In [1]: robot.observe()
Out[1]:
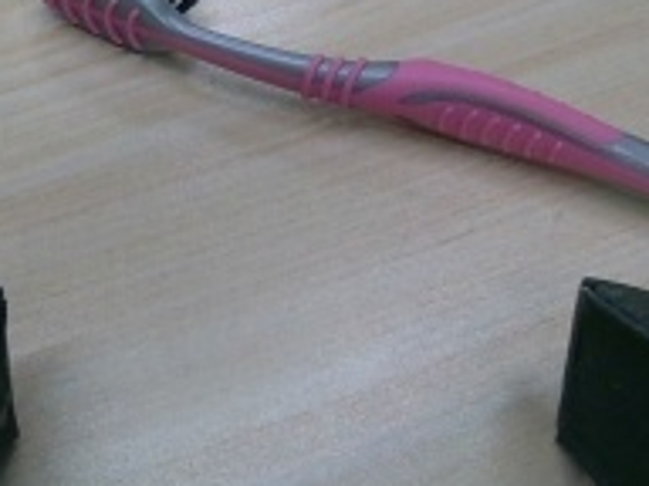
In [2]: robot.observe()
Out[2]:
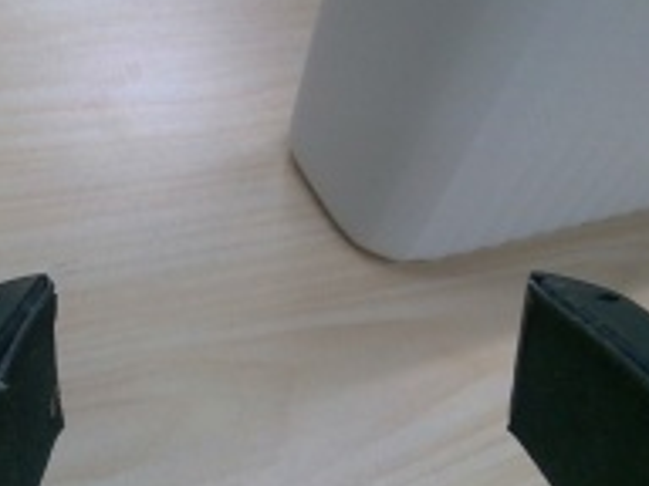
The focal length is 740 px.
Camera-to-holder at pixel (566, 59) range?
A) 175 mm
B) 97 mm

A) 175 mm

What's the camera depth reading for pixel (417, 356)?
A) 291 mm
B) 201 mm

B) 201 mm

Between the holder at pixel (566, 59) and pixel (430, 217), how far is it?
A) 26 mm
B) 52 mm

B) 52 mm

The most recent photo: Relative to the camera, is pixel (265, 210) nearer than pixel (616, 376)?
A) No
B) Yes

A) No

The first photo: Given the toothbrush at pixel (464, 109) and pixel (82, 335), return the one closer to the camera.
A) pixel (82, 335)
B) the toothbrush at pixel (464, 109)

A) pixel (82, 335)

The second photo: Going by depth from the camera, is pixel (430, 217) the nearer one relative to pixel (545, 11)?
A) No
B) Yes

A) No

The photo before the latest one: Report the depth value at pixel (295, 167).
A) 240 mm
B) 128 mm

B) 128 mm

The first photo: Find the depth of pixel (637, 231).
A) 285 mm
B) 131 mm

B) 131 mm

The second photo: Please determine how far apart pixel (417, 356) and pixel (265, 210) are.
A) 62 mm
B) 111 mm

A) 62 mm

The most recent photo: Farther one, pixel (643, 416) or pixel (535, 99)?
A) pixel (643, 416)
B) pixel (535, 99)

B) pixel (535, 99)

